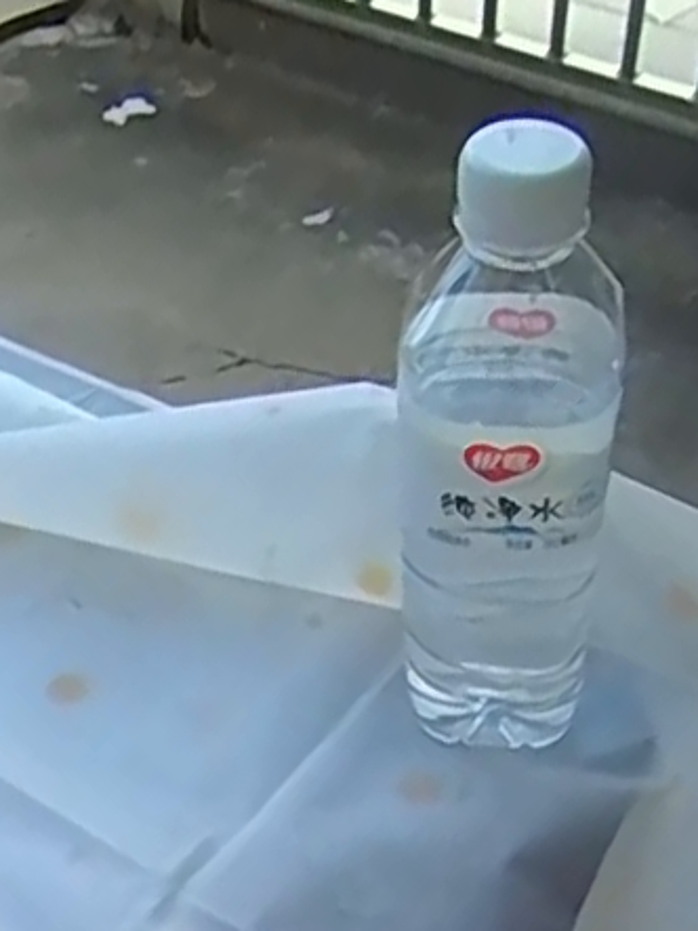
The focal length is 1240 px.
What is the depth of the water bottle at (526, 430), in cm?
37.1
